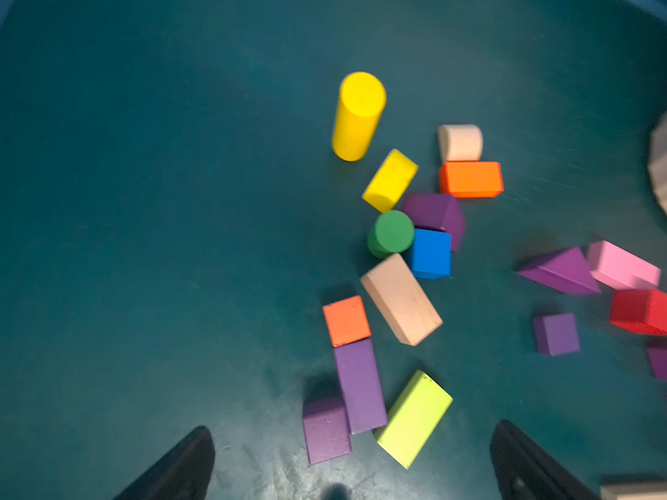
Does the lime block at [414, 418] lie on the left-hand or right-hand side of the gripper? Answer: right
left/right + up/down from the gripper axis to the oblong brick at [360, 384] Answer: 0.8 centimeters right and 7.4 centimeters down
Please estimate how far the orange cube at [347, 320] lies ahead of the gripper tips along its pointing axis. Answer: approx. 10.9 centimeters
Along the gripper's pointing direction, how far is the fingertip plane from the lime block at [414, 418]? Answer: approx. 7.8 centimeters
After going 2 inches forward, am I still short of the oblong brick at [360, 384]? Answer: yep
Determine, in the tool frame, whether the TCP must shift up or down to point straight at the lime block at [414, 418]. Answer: down
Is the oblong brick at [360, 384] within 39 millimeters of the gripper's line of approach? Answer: nope
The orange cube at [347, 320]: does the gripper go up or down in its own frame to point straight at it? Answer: down
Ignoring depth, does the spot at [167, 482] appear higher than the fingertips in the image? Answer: nope
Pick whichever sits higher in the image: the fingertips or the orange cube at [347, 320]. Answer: the orange cube at [347, 320]
